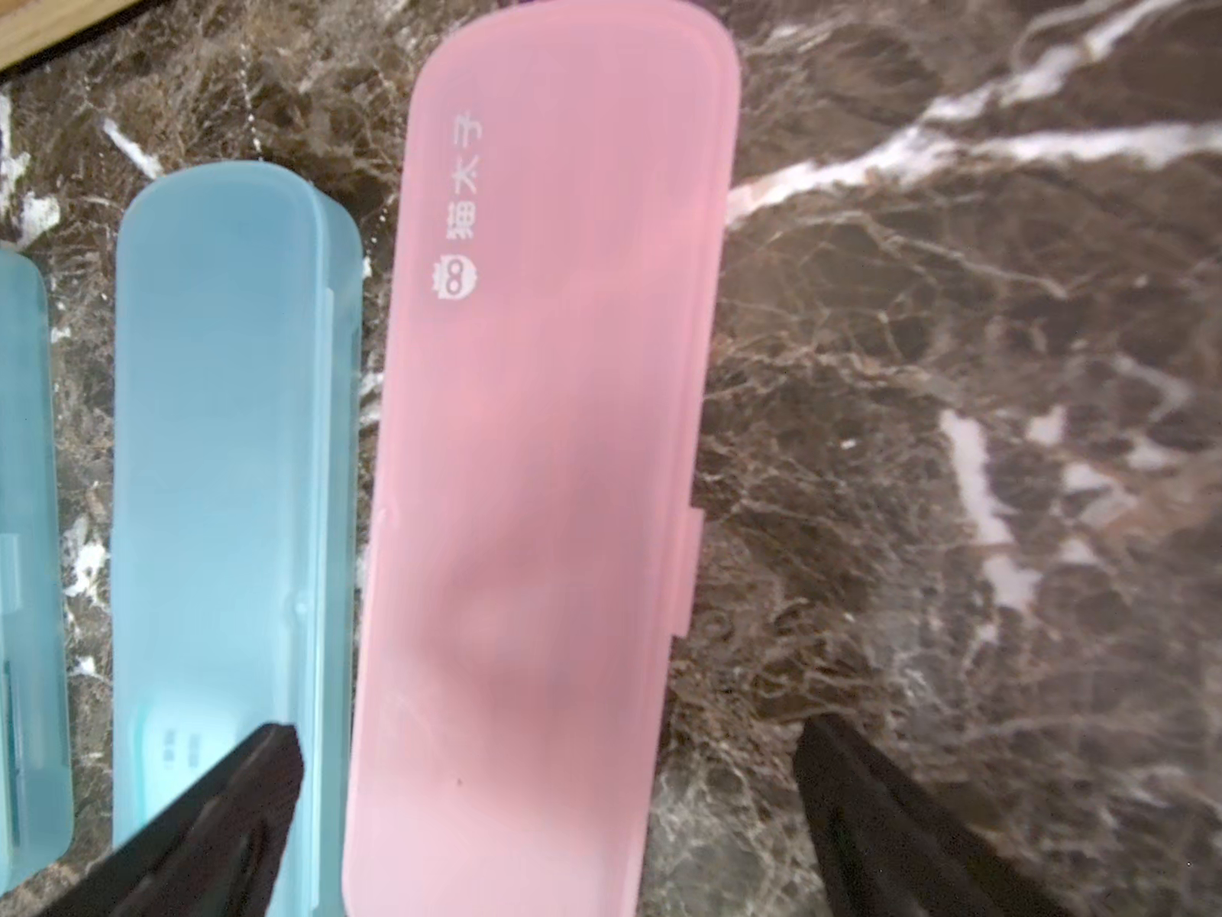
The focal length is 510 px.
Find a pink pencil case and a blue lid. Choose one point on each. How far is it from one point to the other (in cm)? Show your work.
Pink pencil case: at (532, 562), depth: about 11.4 cm
Blue lid: at (237, 246), depth: about 13.7 cm
Offset in the image plane: about 10.8 cm
Depth offset = 13.7 - 11.4 = 2.3 cm
Total distance = sqrt(offset in the image plane^2 + depth offset^2) = sqrt(10.8^2 + 2.3^2) = 11.0 cm
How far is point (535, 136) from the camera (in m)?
0.114
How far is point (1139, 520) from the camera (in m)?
0.097
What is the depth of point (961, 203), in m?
0.104
